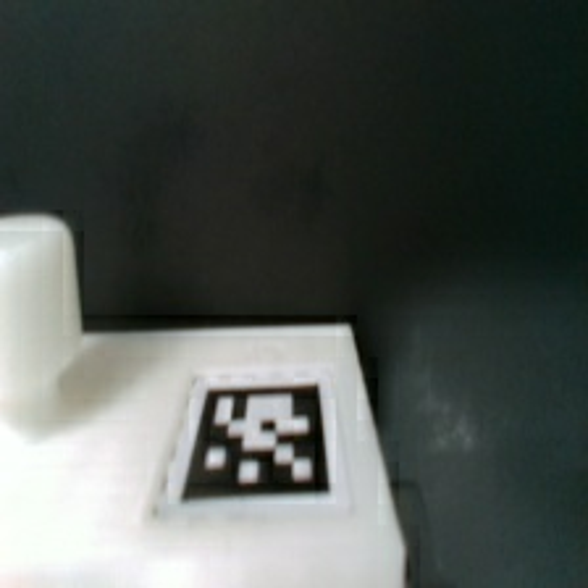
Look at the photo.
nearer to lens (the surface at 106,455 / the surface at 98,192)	The surface at 106,455
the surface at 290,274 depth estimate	0.090 m
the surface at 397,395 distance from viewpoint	0.096 m
